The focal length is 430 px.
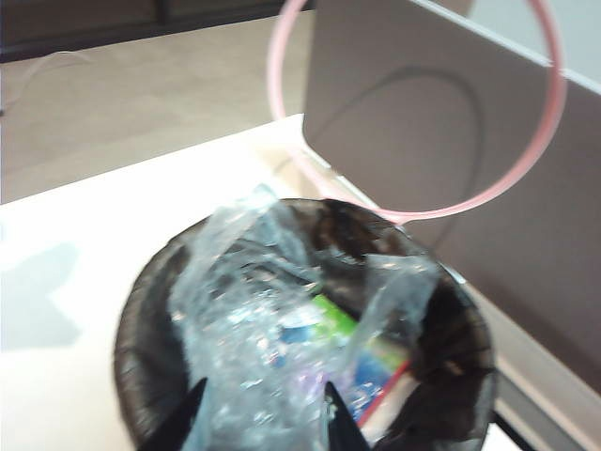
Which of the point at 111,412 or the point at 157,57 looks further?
the point at 157,57

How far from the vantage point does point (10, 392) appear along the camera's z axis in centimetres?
47.5

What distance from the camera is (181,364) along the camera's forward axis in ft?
0.996

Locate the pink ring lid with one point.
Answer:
(554, 113)

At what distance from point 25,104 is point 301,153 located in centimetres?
197.5

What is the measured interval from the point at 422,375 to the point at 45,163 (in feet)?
6.620

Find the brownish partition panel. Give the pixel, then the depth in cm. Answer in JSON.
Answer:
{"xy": [394, 104], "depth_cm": 61.9}

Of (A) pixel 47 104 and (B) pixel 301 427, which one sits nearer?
(B) pixel 301 427

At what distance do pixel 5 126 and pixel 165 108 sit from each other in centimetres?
74.1

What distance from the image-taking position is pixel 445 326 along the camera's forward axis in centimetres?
32.2

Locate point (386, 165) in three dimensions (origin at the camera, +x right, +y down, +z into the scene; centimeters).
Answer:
(12.8, -9.3, 68.1)

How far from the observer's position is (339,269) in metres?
0.370

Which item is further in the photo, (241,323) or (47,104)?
(47,104)

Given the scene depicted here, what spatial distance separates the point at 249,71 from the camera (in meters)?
2.711

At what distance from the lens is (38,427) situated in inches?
17.89

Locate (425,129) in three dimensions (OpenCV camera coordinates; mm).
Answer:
(166, -131, 593)

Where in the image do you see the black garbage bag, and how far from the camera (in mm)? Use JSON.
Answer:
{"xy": [142, 320], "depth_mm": 279}

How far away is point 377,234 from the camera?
35.2 cm

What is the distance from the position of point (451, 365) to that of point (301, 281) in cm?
12.7

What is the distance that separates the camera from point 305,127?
32.28 inches
